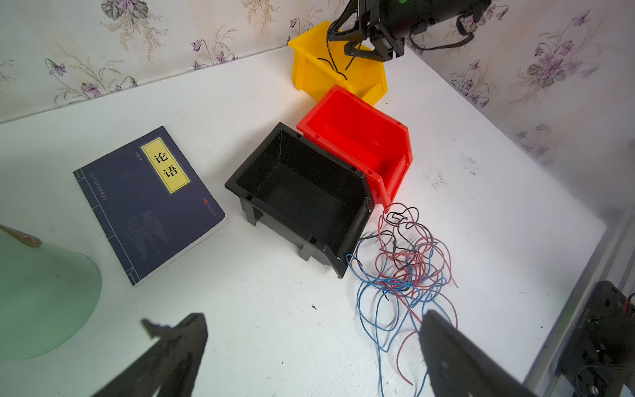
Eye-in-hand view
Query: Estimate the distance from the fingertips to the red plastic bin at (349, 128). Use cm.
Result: 36.3
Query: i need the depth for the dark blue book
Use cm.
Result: 30.2
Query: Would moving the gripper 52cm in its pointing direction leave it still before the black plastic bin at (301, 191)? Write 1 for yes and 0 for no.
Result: 0
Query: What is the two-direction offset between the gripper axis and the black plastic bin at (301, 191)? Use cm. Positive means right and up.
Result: [-2.0, -6.9]
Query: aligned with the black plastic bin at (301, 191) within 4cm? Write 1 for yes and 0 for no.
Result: 0
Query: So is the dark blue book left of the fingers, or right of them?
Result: left
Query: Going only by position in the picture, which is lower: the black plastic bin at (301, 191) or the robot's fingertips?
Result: the robot's fingertips
